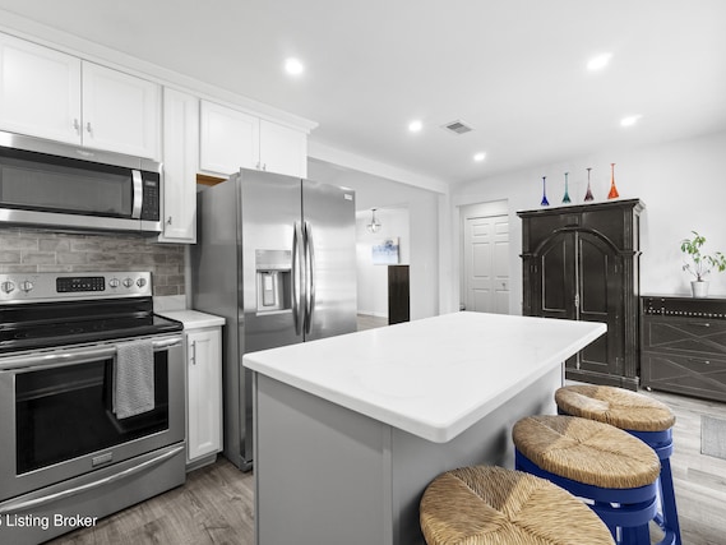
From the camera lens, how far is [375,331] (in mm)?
1669

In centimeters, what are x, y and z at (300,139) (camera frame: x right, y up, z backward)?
(-54, 116, -325)

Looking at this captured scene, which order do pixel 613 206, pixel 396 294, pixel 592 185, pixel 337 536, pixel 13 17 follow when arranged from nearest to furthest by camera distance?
1. pixel 337 536
2. pixel 13 17
3. pixel 613 206
4. pixel 592 185
5. pixel 396 294

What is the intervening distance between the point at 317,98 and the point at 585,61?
6.09ft

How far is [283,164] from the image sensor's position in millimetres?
3113

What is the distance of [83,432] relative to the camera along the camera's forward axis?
1799mm

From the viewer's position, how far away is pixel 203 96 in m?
2.63

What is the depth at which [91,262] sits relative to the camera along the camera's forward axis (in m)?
2.39

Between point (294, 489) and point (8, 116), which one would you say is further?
point (8, 116)

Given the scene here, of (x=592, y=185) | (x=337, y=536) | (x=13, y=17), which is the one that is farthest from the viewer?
(x=592, y=185)

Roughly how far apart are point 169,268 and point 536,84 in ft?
9.89

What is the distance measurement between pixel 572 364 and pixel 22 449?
454 cm

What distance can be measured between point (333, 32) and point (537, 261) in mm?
3407

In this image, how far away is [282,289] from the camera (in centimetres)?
252

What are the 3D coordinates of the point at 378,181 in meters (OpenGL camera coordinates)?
(0.25, 1.47, -6.03)

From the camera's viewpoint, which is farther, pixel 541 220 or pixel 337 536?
pixel 541 220

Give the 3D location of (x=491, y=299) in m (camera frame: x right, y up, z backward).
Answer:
(2.06, -0.43, -5.96)

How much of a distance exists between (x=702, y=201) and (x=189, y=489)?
205 inches

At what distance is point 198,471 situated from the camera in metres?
2.31

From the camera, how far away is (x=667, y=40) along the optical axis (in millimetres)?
2190

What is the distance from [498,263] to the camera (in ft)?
19.3

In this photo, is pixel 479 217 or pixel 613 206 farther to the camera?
pixel 479 217

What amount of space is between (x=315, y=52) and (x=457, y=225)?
405cm
